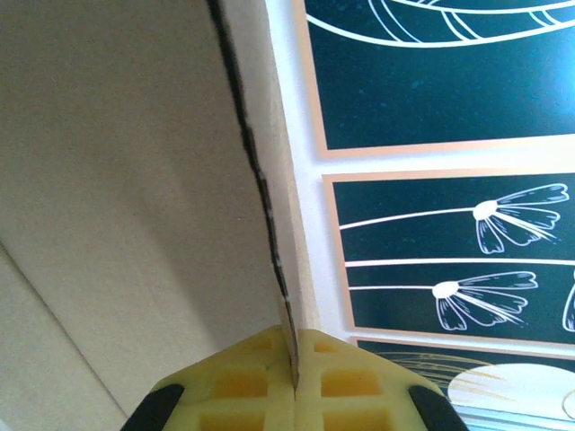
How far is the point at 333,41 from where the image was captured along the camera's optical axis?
30.8cm

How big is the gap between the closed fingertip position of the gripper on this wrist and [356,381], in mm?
26

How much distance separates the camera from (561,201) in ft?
1.196

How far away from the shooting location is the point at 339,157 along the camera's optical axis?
0.386m

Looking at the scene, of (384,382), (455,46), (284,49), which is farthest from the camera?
(284,49)

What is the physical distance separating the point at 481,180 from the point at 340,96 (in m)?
0.173

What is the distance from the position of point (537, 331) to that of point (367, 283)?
0.258 meters

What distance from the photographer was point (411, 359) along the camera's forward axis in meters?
0.639

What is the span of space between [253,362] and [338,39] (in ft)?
0.990

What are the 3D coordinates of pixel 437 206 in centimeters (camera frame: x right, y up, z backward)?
(17.2, 1.2, -40.2)

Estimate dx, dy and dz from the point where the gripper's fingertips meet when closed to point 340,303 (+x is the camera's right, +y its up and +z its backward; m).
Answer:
(0.086, -0.103, -0.472)

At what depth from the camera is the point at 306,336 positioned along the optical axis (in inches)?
3.28

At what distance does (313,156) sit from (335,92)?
76 mm

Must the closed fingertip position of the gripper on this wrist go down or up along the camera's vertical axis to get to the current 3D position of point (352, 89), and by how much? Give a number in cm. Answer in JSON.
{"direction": "up", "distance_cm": 15.5}

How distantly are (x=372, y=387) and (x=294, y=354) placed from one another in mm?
16

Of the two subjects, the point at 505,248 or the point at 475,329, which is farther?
the point at 475,329

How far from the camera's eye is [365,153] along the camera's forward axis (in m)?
0.376

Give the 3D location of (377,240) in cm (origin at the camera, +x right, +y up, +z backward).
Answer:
(11.8, -2.9, -45.6)

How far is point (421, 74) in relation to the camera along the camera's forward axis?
12.26 inches

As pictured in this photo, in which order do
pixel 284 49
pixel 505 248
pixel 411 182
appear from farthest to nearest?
1. pixel 505 248
2. pixel 411 182
3. pixel 284 49

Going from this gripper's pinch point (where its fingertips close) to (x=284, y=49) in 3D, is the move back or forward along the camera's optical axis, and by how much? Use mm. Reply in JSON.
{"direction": "forward", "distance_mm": 226}

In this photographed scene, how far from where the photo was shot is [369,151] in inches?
14.69

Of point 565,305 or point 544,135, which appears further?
point 565,305

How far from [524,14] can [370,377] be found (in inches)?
12.47

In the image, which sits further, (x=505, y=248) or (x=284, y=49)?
(x=505, y=248)

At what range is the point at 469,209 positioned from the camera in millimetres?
395

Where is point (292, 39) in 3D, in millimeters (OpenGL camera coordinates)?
(6, 157, -313)
